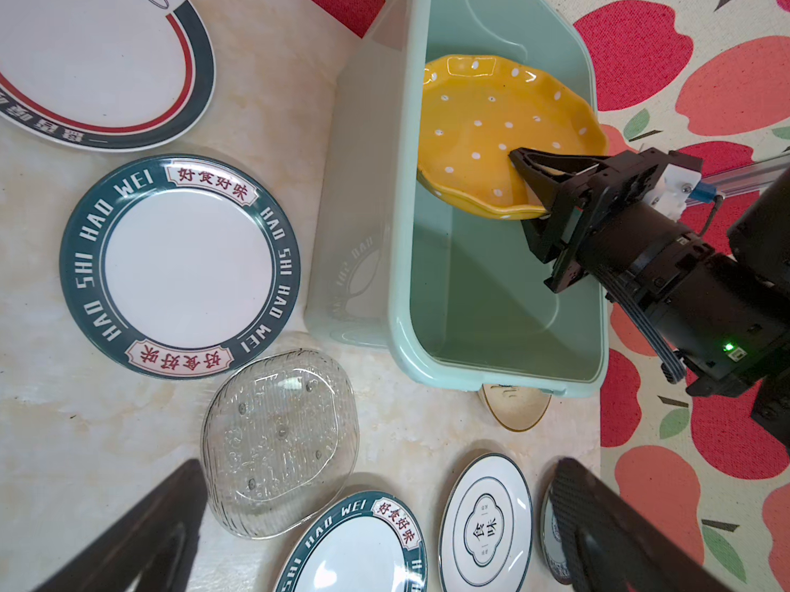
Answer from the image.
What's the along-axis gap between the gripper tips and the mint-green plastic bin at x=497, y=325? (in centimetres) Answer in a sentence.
In the pointing direction, the distance still to close between the jaws and the mint-green plastic bin at x=497, y=325 is 29.0 centimetres.
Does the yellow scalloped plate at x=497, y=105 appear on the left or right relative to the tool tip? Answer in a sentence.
To center on the yellow scalloped plate at x=497, y=105, the arm must translate right.
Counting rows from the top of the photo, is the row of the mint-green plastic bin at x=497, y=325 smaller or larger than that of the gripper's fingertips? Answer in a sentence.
The row number is smaller for the mint-green plastic bin at x=497, y=325.
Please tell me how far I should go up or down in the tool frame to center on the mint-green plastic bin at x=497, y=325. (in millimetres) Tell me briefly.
It's 157 millimetres down in the gripper's frame.
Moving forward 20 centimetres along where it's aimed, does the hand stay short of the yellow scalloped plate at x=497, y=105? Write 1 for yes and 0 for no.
1
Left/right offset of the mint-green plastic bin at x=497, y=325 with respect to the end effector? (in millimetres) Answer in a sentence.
In the left-right direction, the mint-green plastic bin at x=497, y=325 is displaced from the claw by 143 millimetres right.
